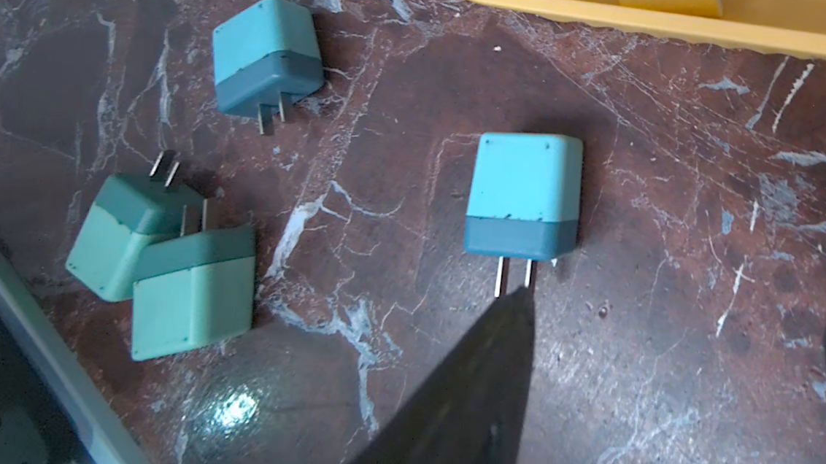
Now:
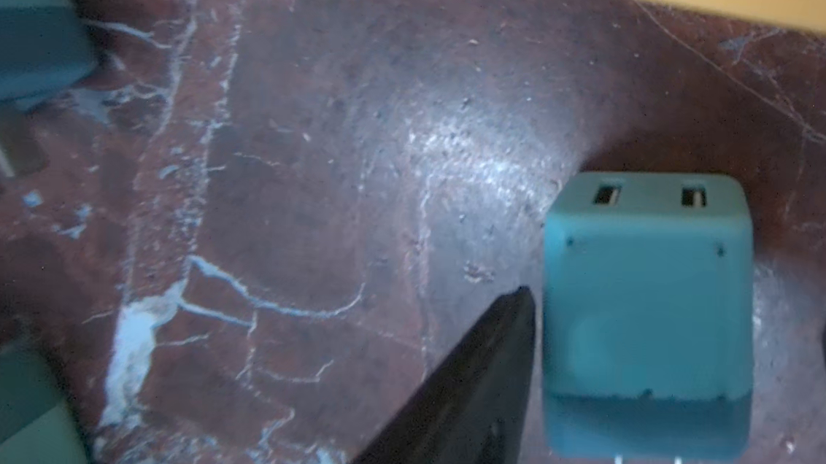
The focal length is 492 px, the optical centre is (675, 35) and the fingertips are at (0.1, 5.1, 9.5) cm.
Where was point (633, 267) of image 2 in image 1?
[511, 154]
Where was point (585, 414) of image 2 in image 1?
[480, 225]
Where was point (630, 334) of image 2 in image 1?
[504, 186]
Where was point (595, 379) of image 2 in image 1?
[486, 208]
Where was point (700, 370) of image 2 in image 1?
[533, 206]
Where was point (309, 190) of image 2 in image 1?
[390, 148]
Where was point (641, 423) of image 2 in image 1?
[504, 231]
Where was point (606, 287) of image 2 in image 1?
[498, 163]
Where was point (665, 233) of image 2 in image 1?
[527, 139]
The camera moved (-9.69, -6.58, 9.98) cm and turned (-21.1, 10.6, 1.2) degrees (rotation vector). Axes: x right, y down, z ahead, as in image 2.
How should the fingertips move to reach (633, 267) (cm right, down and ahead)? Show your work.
Same point in image 1: (511, 154)
Lens distortion: small
Without the rotation = (511, 154) rotated by (21.1, -10.6, -1.2) degrees = (407, -24)
Shift in y = -24 − 267 = -291 px
Pixels from centre = -24 − 35 = -59 px
Depth = (focal length × move down − pixels from centre × move ahead) ÷ shift = (492 × (-6.58) − (-59) × 9.98) ÷ (-291) = (-3237.36 − (-588.82)) ÷ (-291) = -2648.54 ÷ (-291) = 9.1 cm
Right of the camera ≈ -0.8 cm
Down from the camera ≈ 4.0 cm
From the fingertips = (right, down, depth) − fingertips = (-0.8, 4.0, 9.1) − (0.1, 5.1, 9.5) = (-0.9, -1.1, -0.4) cm
Would the fingertips close on that exact spot? maybe
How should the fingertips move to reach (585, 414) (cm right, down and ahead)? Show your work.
Same point in image 1: (480, 225)
Lens distortion: small
Without the rotation = (480, 225) rotated by (21.1, -10.6, -1.2) degrees = (386, 48)
Shift in y = 48 − 414 = -366 px
Pixels from centre = 48 − 35 = 13 px
Depth = (focal length × move down − pixels from centre × move ahead) ÷ shift = (492 × (-6.58) − 13 × 9.98) ÷ (-366) = (-3237.36 − 129.74) ÷ (-366) = -3367.1 ÷ (-366) = 9.2 cm
Right of the camera ≈ -1.7 cm
Down from the camera ≈ 6.6 cm
From the fingertips = (right, down, depth) − fingertips = (-1.7, 6.6, 9.2) − (0.1, 5.1, 9.5) = (-1.8, 1.5, -0.3) cm
Would the fingertips close on that exact spot? maybe
